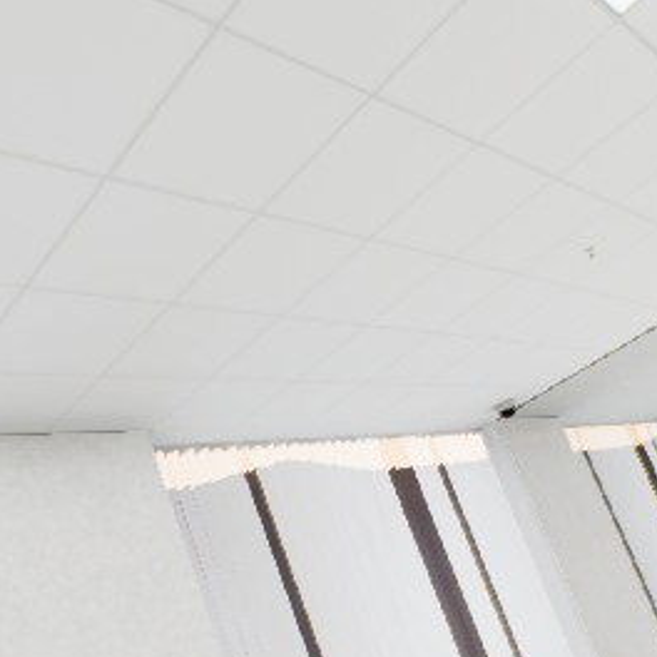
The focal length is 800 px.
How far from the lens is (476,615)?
5.83 metres

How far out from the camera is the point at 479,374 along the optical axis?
15.5 feet

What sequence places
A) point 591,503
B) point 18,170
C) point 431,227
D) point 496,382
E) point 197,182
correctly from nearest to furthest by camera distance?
point 18,170 → point 197,182 → point 431,227 → point 496,382 → point 591,503

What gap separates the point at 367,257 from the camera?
2.98 metres

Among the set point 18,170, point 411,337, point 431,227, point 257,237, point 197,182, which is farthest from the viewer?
point 411,337

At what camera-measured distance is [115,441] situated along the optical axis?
357cm

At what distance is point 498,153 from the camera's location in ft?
8.79

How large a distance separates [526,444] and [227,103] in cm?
452

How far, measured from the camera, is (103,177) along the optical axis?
84.9 inches

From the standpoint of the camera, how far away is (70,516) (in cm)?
322

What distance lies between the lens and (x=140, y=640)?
3087 millimetres

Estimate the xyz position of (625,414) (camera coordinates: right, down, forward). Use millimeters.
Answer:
(2920, 858, 7582)

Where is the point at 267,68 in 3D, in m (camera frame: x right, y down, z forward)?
(-0.13, -0.57, 2.02)

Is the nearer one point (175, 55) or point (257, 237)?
point (175, 55)

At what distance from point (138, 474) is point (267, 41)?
2158 mm

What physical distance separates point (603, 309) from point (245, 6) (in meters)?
3.16

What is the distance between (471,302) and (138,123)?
79.6 inches

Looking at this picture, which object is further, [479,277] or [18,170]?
[479,277]

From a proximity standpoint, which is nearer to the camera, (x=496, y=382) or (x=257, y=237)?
(x=257, y=237)

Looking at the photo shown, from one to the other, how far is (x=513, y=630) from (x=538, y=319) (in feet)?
8.84

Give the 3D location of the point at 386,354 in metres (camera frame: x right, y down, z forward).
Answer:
(0.29, 0.15, 3.91)

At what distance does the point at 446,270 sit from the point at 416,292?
0.55ft

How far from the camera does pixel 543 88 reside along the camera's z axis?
246cm
